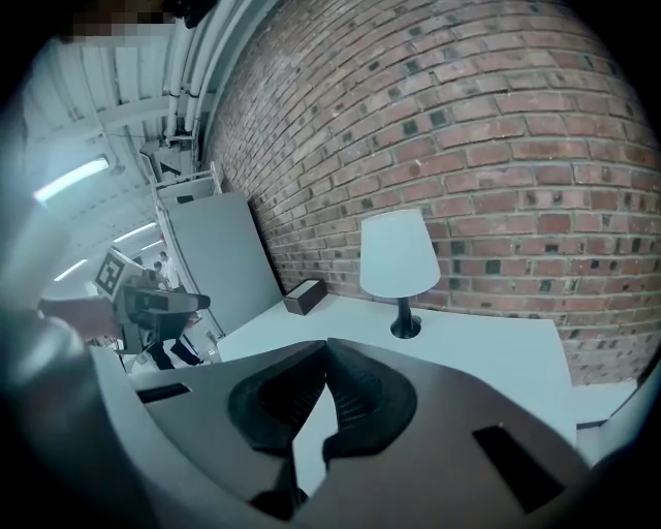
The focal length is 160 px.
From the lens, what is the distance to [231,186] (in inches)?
47.54

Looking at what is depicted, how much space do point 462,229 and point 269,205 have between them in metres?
0.960

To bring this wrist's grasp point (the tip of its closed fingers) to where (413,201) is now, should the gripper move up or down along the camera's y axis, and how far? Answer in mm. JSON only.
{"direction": "up", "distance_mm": 224}

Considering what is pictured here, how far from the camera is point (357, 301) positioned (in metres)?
0.699

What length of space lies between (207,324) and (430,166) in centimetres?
126.4

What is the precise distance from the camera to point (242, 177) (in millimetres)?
1012

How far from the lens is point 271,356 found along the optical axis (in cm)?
7.8

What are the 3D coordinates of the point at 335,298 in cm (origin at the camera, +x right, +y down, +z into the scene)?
(3.5, 19.1, 78.3)

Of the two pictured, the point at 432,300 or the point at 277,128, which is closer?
the point at 432,300

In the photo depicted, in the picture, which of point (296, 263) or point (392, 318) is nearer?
point (392, 318)

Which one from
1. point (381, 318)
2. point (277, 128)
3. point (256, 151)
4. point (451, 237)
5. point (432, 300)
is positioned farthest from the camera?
point (256, 151)

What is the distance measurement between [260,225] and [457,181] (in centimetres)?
114.3

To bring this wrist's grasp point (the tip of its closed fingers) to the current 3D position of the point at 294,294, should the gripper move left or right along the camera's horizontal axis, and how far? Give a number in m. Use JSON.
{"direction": "left", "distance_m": 0.156}

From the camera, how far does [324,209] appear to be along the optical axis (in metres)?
0.634

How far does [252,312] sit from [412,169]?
1.142 metres

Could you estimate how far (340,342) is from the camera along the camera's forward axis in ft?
0.341

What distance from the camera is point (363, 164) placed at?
452 mm

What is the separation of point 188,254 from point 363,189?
94.9cm

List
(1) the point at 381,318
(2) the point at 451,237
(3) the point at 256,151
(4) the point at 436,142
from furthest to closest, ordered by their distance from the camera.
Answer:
(3) the point at 256,151, (1) the point at 381,318, (2) the point at 451,237, (4) the point at 436,142

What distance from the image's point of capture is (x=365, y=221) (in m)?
0.371

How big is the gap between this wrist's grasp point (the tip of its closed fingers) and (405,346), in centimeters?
42.2

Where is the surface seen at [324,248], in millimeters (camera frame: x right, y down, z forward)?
(-17, -59, 733)

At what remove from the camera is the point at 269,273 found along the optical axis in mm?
1072

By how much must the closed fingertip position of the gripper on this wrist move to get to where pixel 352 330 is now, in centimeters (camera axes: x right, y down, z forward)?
(9.6, 20.0, 43.0)

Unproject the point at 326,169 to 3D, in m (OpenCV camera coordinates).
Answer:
(-0.005, -0.348, 0.547)

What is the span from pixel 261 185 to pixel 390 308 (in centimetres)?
98.4

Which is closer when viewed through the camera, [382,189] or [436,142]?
[436,142]
